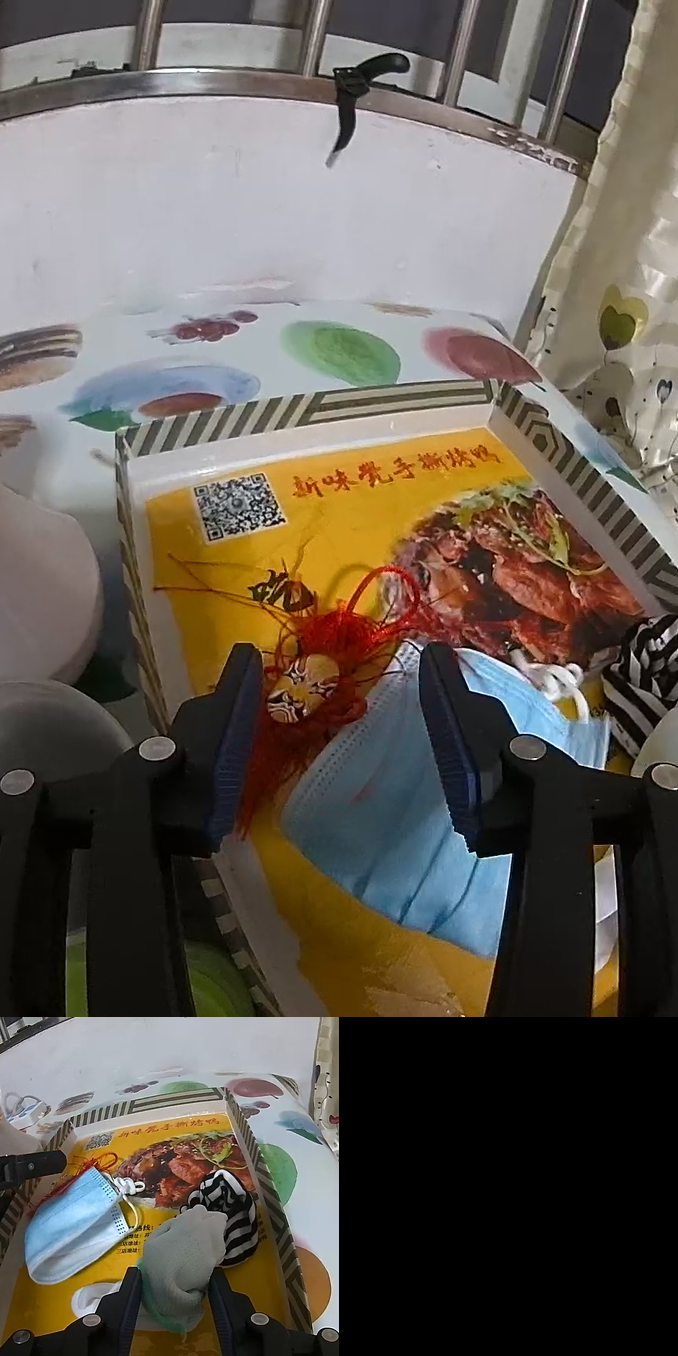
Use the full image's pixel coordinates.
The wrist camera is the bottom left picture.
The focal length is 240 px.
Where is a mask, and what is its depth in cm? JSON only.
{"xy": [73, 1229], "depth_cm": 15.5}
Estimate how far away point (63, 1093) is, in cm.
49.4
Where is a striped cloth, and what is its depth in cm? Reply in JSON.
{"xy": [236, 1210], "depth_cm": 14.0}
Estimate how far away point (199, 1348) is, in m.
0.122
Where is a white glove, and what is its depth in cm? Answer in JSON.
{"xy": [182, 1253], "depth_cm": 10.6}
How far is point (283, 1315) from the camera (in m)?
0.119
